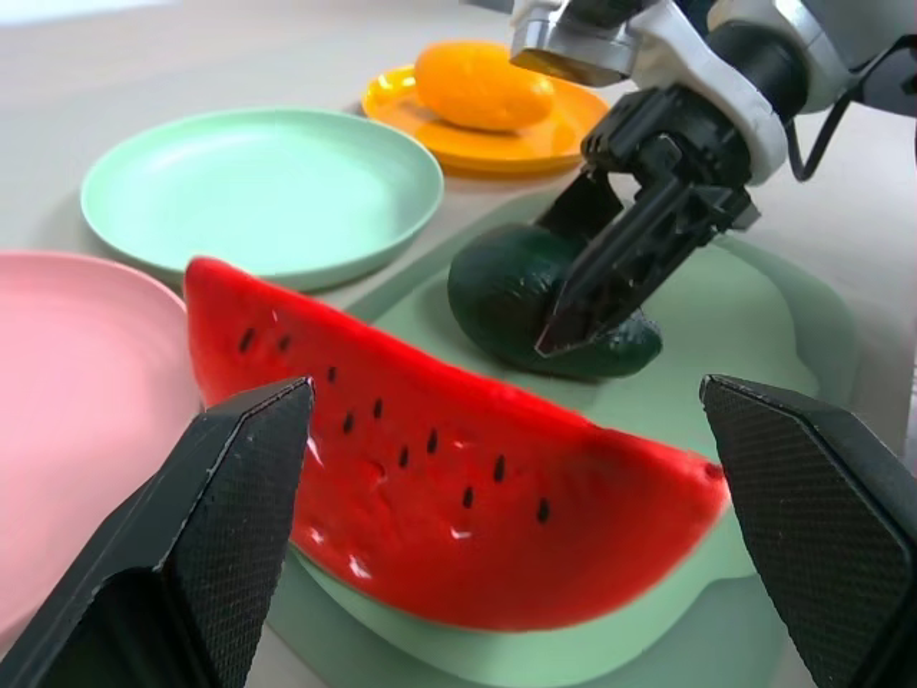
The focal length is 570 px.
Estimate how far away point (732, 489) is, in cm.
9.1
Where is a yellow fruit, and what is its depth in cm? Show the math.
Pixel: (469, 85)
Edge pixels: (416, 86), (552, 86)
Size in the image = 552 - 416 = 136 px
Physical size ≈ 9.9 cm
Depth = focal length · physical size / size in the image = 570 · 9.9 / 136 = 41.5 cm
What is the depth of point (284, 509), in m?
0.085
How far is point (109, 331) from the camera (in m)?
0.236
